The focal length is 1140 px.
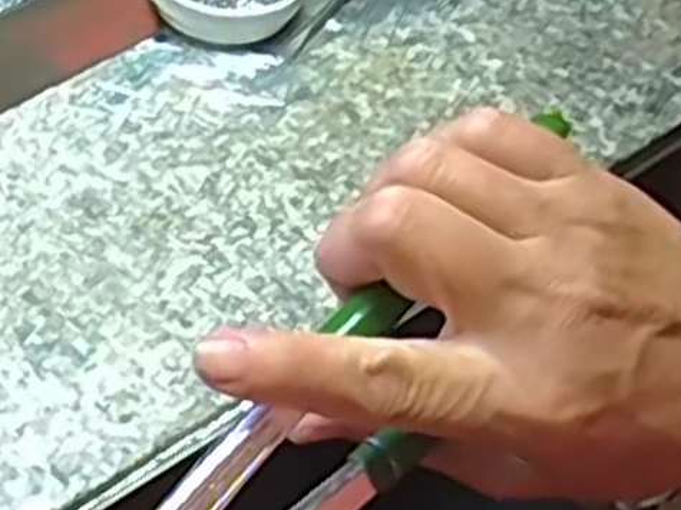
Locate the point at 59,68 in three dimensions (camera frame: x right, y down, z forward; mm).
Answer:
(-120, -80, 473)

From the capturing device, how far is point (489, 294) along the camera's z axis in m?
0.268

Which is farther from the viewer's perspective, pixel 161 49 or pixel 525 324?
pixel 161 49

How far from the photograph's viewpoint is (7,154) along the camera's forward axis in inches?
17.60

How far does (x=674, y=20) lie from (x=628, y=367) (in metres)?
0.353

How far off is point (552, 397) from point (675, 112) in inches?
12.05

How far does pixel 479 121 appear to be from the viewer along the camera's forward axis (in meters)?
0.286

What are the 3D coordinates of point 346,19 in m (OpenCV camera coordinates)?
(0.001, -0.110, 0.542)

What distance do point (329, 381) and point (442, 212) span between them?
4.8 centimetres

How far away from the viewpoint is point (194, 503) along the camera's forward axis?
9.99 inches

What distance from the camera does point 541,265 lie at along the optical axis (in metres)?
0.273

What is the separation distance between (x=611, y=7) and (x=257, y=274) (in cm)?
25.4

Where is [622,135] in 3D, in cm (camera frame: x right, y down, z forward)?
(11.9, -5.2, 52.3)

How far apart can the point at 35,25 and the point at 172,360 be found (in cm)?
16.8

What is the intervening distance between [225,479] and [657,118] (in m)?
0.342

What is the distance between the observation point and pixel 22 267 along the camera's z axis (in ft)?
1.354

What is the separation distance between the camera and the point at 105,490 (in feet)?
1.197

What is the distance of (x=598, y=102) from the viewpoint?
0.535 metres

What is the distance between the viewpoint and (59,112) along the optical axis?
1.529 ft
